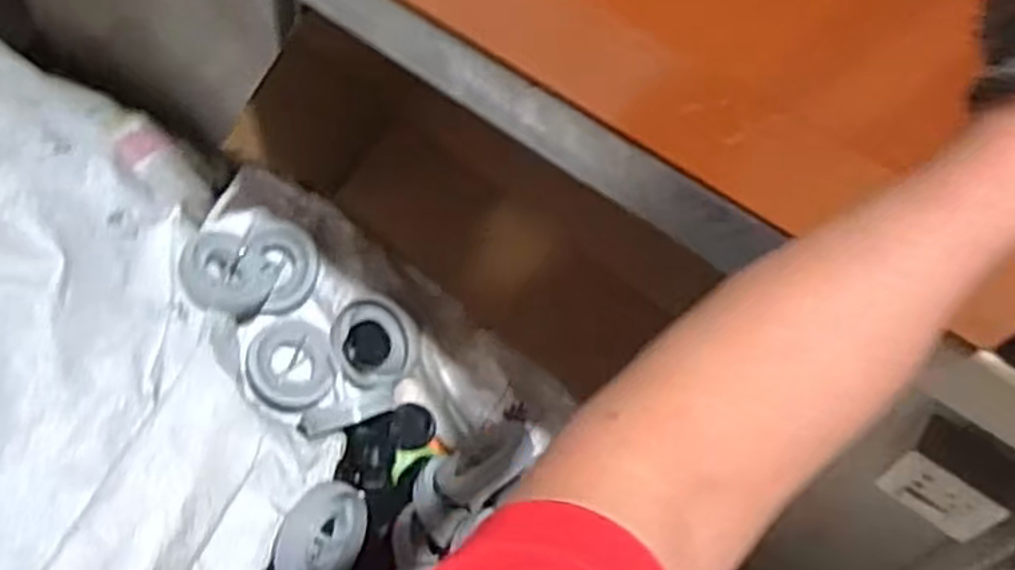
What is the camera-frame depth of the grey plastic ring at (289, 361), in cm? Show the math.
Edge pixels: (289, 317), (289, 415)
Physical span across the line of sight ≈ 14.5 cm
Apparent span = 415 − 317 = 98 px
Focal length ≈ 900 px
Depth = focal length × physical span ÷ apparent span = 900 × 14.5 ÷ 98 = 133.2 cm
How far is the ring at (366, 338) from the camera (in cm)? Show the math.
Edge pixels: (370, 297), (370, 390)
Physical span across the line of sight ≈ 13.6 cm
Apparent span = 390 − 297 = 93 px
Depth = focal length × physical span ÷ apparent span = 900 × 13.6 ÷ 93 = 131.6 cm
